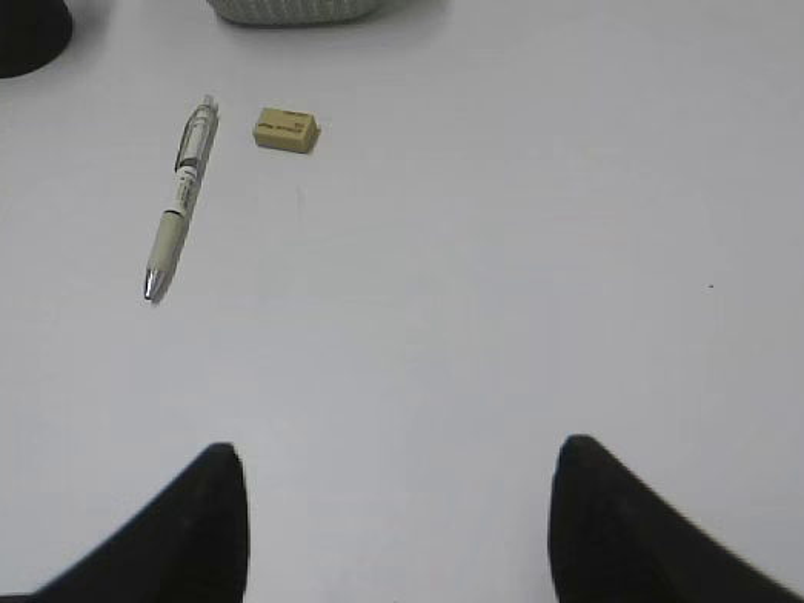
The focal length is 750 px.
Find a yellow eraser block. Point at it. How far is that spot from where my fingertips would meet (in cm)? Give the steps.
Where the fingertips would meet: at (402, 499), depth ≈ 12.1 cm
Yellow eraser block: at (280, 129), depth ≈ 43.0 cm
Forward = object depth - fingertip depth = 43.0 - 12.1 = 30.9 cm
Right of the fingertips ≈ -7.2 cm
Down from the fingertips ≈ -14.5 cm
Straight-line distance = √(forward² + right² + down²) = √(30.9² + (-7.2)² + (-14.5)²) = 34.9 cm
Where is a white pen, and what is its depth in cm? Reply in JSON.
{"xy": [202, 123], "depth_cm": 44.9}
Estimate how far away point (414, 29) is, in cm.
47.9
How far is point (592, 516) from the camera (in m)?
0.099
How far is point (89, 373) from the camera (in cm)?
37.1
